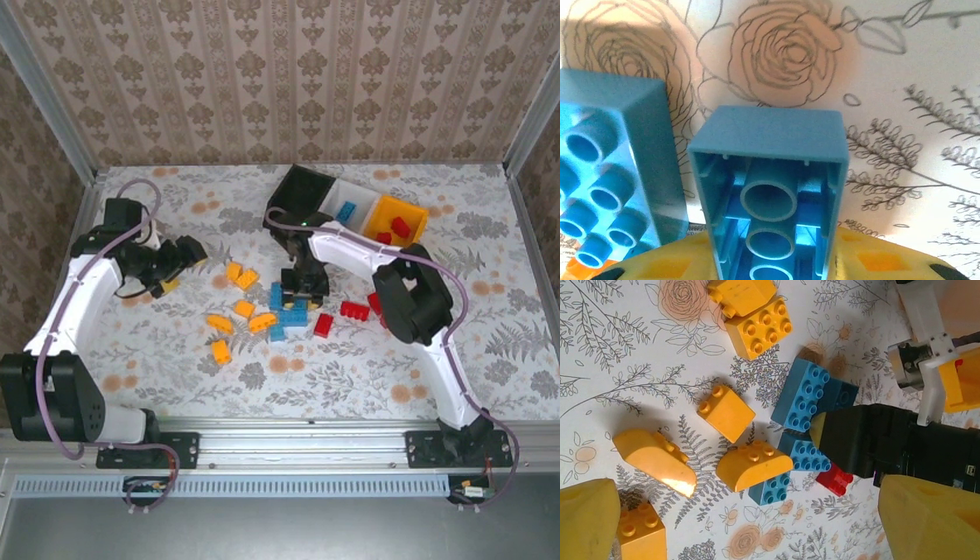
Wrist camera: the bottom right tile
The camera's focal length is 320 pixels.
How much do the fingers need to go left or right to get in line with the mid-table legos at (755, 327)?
0.3 inches to the right, more or less.

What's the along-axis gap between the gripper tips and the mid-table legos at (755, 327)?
Roughly 6.5 inches ahead of the tips.

